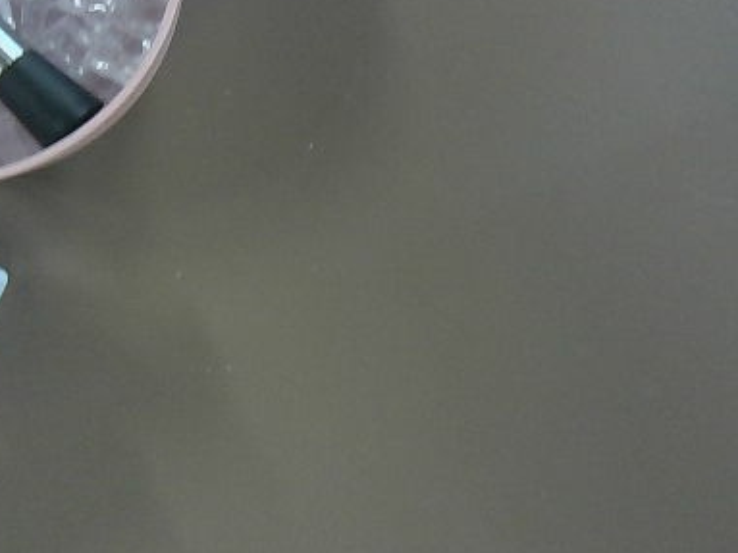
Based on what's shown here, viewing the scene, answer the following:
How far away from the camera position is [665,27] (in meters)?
0.45

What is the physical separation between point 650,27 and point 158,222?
0.859ft

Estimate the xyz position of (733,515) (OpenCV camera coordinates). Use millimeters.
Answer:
(177, 116, 446)

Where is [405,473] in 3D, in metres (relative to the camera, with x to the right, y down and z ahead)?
(0.018, 0.095, 0.440)

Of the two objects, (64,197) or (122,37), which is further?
(64,197)

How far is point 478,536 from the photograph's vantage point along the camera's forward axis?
441mm

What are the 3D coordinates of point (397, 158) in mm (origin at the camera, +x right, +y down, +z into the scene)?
(14, -58, 441)

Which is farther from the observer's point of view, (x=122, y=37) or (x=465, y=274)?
(x=465, y=274)

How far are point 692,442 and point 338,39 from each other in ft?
0.86

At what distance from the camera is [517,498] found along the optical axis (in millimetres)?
442

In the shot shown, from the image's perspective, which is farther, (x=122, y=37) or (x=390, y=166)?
(x=390, y=166)

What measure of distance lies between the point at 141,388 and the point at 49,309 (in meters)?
0.06

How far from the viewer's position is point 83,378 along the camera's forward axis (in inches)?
17.10

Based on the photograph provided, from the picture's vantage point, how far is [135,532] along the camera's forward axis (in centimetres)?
43.5

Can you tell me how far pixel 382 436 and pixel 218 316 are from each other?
99 mm

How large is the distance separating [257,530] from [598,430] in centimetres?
17.2

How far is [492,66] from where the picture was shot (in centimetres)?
44.3

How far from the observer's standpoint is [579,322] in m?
0.44

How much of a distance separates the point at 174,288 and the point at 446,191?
0.464 ft

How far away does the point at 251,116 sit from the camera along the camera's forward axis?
0.44 meters

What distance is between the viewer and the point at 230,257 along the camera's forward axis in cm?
43.7
